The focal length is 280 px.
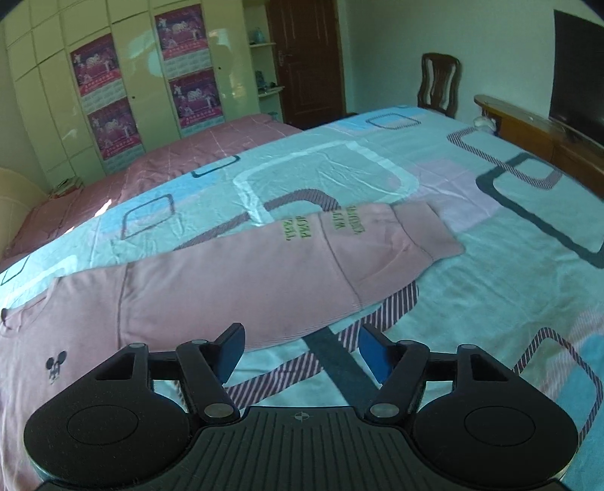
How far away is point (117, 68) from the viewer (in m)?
1.470

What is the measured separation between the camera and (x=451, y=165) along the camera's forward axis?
40.8 cm

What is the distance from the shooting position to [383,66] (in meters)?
2.270

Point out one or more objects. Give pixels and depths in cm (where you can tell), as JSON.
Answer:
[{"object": "dark screen", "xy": [578, 76]}, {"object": "wooden footboard", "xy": [529, 132]}, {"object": "chair", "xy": [440, 83], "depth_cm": 173.9}, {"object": "cuff", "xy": [427, 234], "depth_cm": 30.2}]

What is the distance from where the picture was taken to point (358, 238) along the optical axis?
314 millimetres

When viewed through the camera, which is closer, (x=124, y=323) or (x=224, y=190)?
(x=124, y=323)

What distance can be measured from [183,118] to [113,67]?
809 millimetres

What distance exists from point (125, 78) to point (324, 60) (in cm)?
211.8

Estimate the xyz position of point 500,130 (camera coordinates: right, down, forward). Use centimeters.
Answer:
(120.0, -79.3, 125.3)

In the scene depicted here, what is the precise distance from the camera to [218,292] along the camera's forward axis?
0.943 feet

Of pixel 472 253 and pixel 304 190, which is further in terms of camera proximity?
pixel 304 190

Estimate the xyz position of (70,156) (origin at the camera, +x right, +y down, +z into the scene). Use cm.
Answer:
(-197.0, -89.8, 166.4)

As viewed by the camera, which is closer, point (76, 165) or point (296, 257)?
point (296, 257)

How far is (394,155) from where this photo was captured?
1.500ft

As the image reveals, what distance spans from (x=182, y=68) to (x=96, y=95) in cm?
75.4

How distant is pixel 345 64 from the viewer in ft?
8.844

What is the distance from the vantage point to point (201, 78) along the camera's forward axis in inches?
73.53

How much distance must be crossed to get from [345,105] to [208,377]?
3609mm
